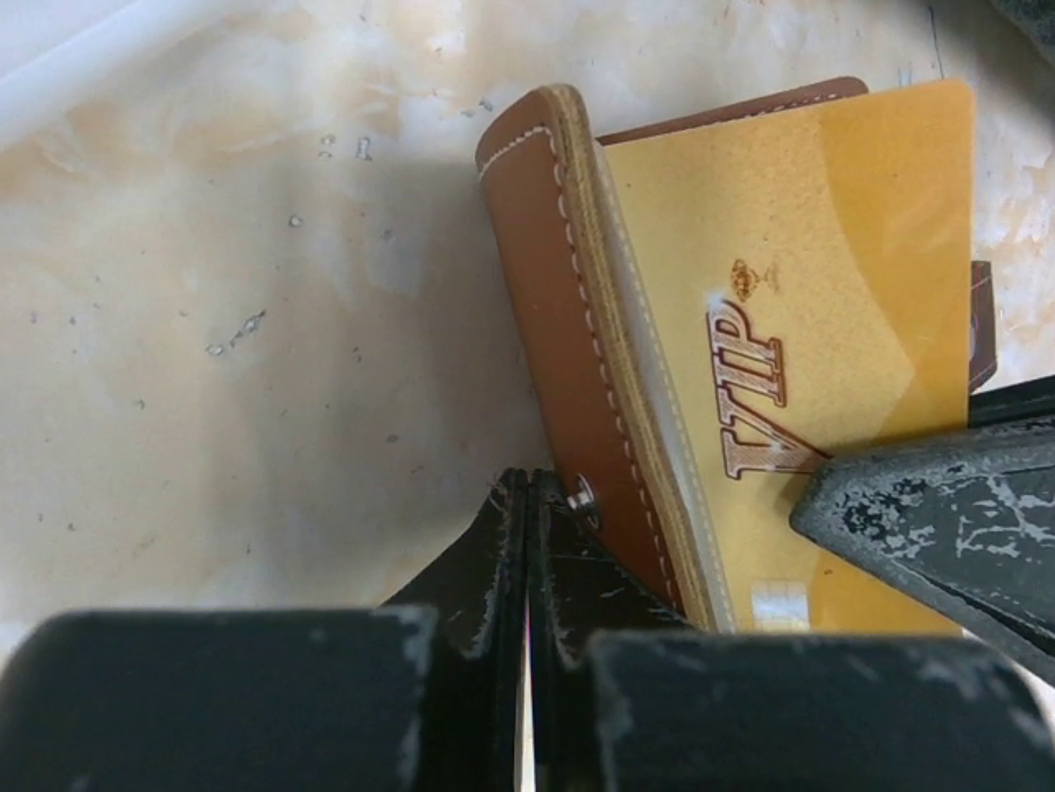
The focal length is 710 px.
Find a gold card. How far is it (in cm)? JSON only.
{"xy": [798, 207], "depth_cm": 8.7}
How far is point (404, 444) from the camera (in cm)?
14.0
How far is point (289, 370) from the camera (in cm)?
12.7
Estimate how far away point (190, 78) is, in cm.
11.4
